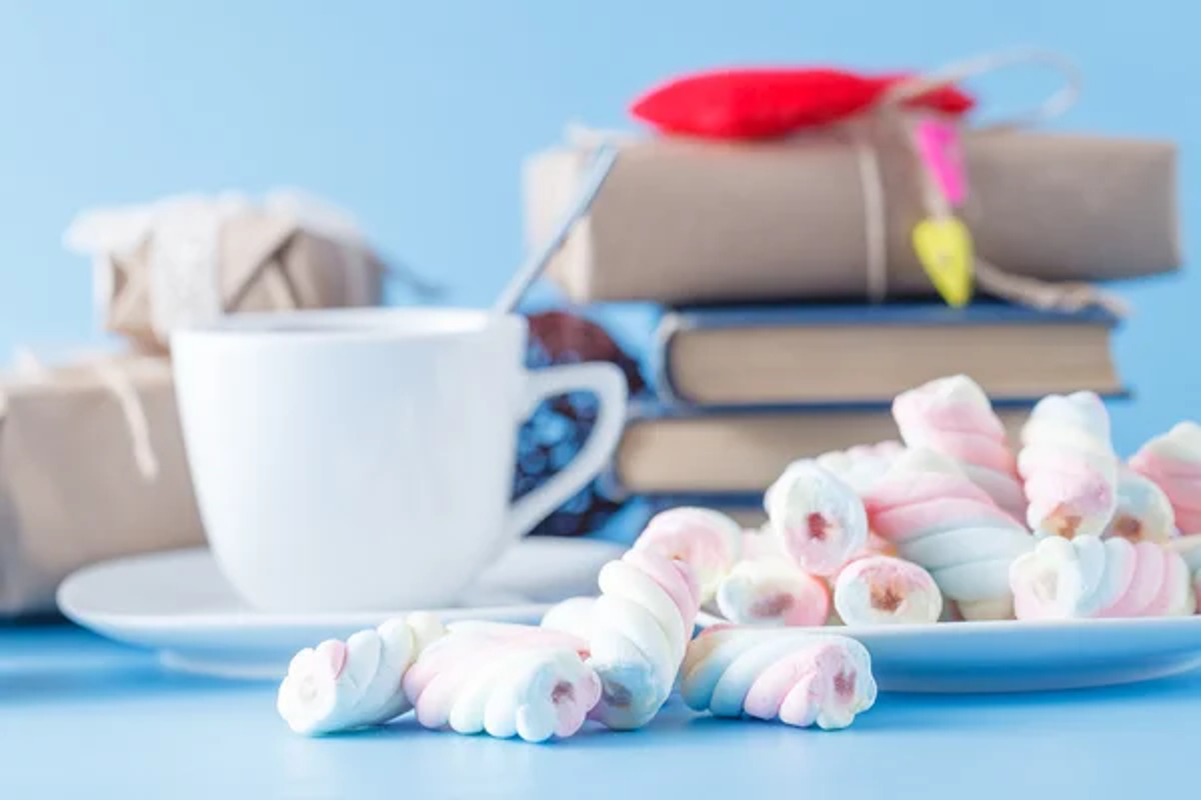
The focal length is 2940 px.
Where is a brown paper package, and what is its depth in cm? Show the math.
Pixel: (825, 215)
Endpoints: (531, 227), (1173, 203)
Apparent size = √((1173 − 531)² + (227 − 203)²) = 642 px
Physical size ≈ 19.5 cm
Depth = focal length × physical size ÷ apparent size = 2940 × 19.5 ÷ 642 = 89.3 cm
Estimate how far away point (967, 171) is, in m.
0.906
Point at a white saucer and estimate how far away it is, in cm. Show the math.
Pixel: (267, 643)
Endpoints: (71, 619), (623, 551)
Apparent size = √((623 − 71)² + (619 − 551)²) = 556 px
Physical size ≈ 14.6 cm
Depth = focal length × physical size ÷ apparent size = 2940 × 14.6 ÷ 556 = 77.2 cm
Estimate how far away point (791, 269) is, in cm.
89.3
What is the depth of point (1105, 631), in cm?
66.8
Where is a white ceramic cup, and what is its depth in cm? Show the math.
Pixel: (369, 449)
Endpoints: (189, 461), (621, 429)
Apparent size = √((621 − 189)² + (461 − 429)²) = 433 px
Physical size ≈ 11.1 cm
Depth = focal length × physical size ÷ apparent size = 2940 × 11.1 ÷ 433 = 75.4 cm
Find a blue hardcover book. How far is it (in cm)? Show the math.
Pixel: (751, 443)
Endpoints: (615, 463), (1127, 395)
Apparent size = √((1127 − 615)² + (463 − 395)²) = 516 px
Physical size ≈ 15.3 cm
Depth = focal length × physical size ÷ apparent size = 2940 × 15.3 ÷ 516 = 87.2 cm
